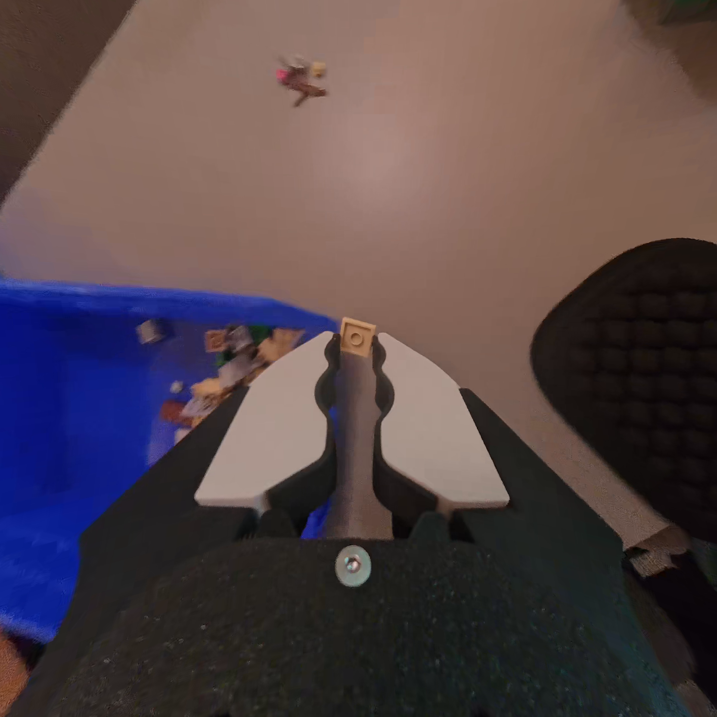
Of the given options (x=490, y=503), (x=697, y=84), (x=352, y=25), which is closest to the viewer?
(x=490, y=503)

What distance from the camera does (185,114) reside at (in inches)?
9.71

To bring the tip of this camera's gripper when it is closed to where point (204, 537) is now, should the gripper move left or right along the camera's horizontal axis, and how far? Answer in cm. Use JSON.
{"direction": "left", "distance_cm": 2.7}

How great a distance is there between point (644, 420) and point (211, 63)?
0.400 metres

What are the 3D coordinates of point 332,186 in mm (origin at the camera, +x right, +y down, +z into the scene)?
(-20, -130, 227)

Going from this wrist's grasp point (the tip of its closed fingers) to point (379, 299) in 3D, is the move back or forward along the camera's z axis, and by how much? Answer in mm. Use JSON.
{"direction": "forward", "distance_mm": 84}

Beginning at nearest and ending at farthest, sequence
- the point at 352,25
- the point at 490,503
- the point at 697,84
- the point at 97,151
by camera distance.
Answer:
the point at 490,503
the point at 697,84
the point at 352,25
the point at 97,151

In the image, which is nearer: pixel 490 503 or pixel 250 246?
pixel 490 503

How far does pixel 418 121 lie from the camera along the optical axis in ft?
0.693

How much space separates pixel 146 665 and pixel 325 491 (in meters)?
0.040

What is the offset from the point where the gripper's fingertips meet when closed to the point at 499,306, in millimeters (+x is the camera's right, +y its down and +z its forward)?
(100, -27, 67)

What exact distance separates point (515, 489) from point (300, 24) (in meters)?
0.325

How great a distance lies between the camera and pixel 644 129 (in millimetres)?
185

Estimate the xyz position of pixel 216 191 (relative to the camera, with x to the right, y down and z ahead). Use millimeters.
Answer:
(-117, -137, 247)

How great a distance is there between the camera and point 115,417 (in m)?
0.283

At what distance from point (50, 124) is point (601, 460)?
0.531m

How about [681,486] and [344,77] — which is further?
[344,77]

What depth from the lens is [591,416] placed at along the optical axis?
0.187 meters

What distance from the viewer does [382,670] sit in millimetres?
39

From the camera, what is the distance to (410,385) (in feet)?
0.312

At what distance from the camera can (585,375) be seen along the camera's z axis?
0.608 ft

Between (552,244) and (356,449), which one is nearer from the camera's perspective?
(552,244)

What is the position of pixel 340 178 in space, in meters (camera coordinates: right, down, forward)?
(-0.014, -0.135, 0.226)

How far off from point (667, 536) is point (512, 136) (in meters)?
0.323

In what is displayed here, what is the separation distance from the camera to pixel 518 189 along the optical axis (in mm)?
202

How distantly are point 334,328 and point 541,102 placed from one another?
19.9cm

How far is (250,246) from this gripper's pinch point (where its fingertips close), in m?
0.157
